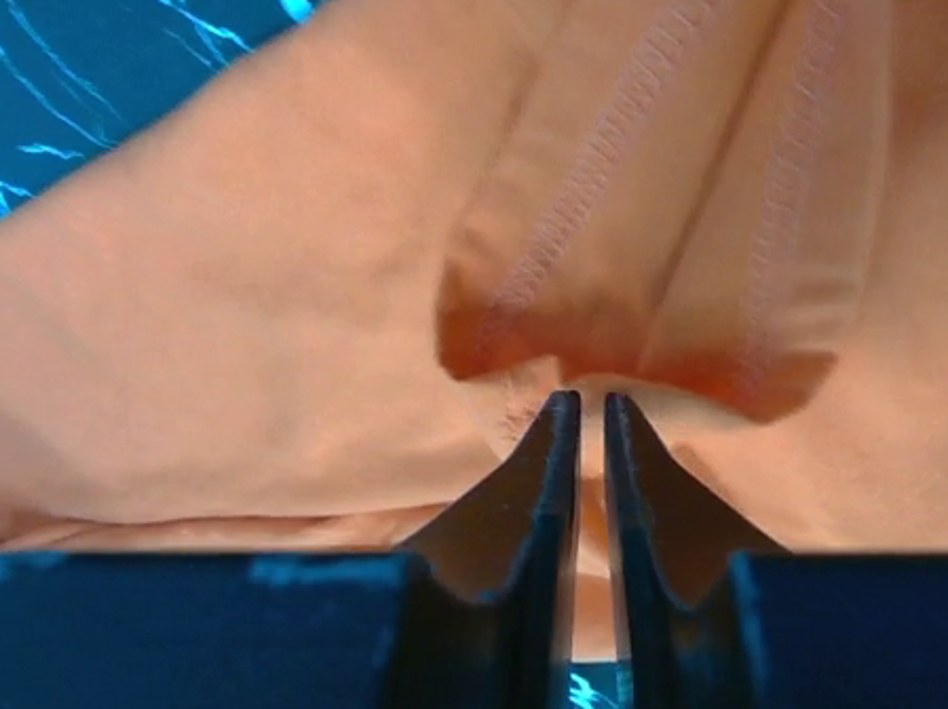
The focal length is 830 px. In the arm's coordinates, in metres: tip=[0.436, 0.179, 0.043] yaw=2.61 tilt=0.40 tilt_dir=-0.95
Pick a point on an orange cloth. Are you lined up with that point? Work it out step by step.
Orange cloth: pixel (828, 123)
Spot straight below the gripper: (623, 350)
Gap right in the image: about 0.030 m
Gap up in the image: about 0.054 m
Image right, in the arm's axes = (cos(yaw), sin(yaw)) = (cos(2.61), sin(2.61)) = (-0.862, 0.507)
Image up, in the arm's axes = (-sin(yaw), cos(yaw)) = (-0.507, -0.862)
Move = gap right * image right + gap up * image up = 0.030 * (-0.862, 0.507) + 0.054 * (-0.507, -0.862) = (-0.053, -0.031) m
Goal = tip + move = (0.436, 0.179) + (-0.053, -0.031) = (0.383, 0.148) m
Length of the move = sqrt((-0.053)^2 + (-0.031)^2) = 0.061 m
Lined up (within 0.02 m)? 0.061 >= 0.02, so no
